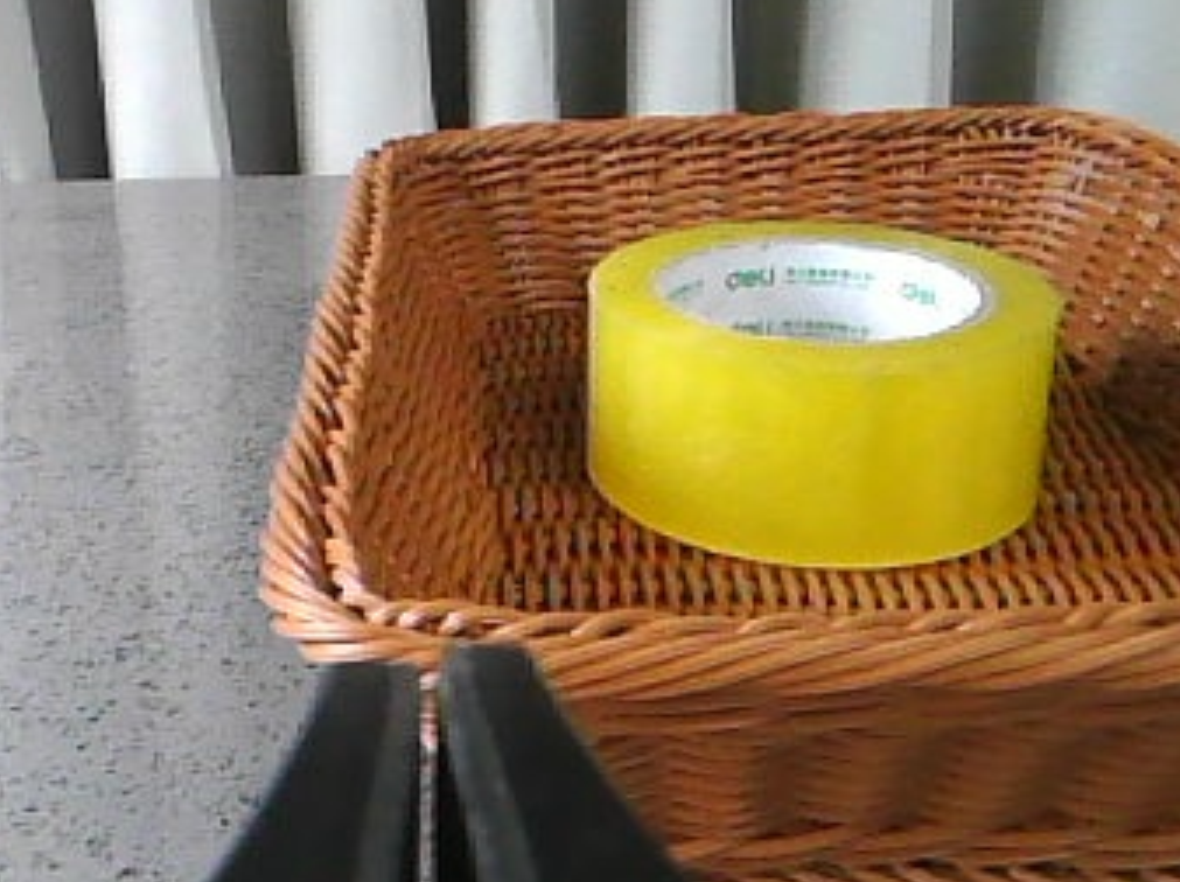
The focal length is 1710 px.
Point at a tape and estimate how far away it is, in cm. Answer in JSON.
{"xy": [821, 393], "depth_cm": 37.5}
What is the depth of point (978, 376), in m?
0.379
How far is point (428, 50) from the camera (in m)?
0.775
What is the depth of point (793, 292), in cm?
45.3
